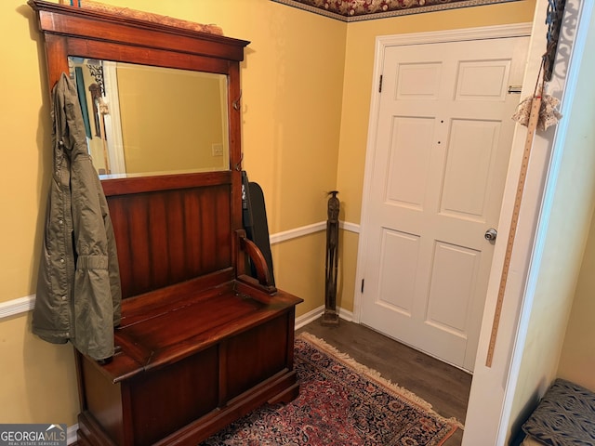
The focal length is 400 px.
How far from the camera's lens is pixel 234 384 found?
1.93 meters

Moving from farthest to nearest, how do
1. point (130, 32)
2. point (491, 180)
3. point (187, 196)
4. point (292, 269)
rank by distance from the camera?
point (292, 269) > point (491, 180) > point (187, 196) > point (130, 32)

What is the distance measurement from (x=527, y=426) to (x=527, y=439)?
45 millimetres

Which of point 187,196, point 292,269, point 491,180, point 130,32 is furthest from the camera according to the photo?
point 292,269

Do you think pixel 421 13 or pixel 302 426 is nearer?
pixel 302 426

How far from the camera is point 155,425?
1.65 m

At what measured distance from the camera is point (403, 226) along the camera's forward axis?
2.76m

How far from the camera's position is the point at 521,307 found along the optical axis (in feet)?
4.46

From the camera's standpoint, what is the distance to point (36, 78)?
5.06 ft

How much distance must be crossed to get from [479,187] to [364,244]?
92 cm

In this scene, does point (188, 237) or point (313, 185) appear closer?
point (188, 237)

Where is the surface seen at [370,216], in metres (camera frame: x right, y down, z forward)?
(0.53, -0.04, 2.92)

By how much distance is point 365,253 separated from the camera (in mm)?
2992

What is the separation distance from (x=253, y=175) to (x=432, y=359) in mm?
1724

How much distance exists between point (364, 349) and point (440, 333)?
0.52m

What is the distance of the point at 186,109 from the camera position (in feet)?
6.35

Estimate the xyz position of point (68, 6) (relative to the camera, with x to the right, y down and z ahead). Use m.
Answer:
(-0.83, -0.79, 1.46)

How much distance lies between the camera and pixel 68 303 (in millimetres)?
1558

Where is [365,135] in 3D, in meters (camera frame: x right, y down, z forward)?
(0.49, -0.63, 2.85)

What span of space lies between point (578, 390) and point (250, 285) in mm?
1653

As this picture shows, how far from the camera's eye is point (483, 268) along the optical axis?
243cm

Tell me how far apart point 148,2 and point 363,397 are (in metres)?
2.30

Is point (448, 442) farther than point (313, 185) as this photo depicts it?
No
